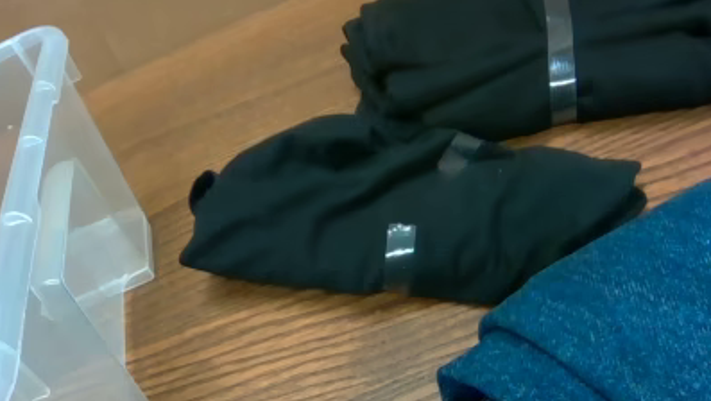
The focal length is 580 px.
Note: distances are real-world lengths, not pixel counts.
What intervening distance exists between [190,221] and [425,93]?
0.17 meters

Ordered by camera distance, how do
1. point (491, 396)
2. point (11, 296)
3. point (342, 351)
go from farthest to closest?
point (342, 351) > point (491, 396) > point (11, 296)

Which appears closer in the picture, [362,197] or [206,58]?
[362,197]

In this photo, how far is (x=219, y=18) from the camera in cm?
60.3

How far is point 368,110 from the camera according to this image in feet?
1.26

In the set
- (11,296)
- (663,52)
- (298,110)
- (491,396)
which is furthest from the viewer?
(298,110)

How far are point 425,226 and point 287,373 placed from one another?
96mm

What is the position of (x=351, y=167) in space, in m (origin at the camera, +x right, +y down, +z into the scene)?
(-0.003, -0.017, 0.313)

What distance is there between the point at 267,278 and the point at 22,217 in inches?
5.24

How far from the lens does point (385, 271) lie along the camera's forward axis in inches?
10.72

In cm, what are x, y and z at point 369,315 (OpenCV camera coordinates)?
(0.6, 5.7, 28.9)

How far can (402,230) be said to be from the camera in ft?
0.90

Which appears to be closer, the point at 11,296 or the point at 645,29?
the point at 11,296

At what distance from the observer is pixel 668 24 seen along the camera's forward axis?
1.089 ft

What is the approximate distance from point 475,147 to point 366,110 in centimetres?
9.3

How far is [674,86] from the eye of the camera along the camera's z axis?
0.32m

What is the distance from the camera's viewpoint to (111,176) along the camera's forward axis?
33.8 centimetres

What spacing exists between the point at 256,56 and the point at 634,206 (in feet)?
1.17

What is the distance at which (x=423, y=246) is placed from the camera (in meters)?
0.27

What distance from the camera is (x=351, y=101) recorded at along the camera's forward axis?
0.43m

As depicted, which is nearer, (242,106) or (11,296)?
(11,296)

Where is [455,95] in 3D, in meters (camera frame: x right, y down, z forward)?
(0.055, -0.058, 0.342)

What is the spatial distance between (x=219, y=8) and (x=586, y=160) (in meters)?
0.43
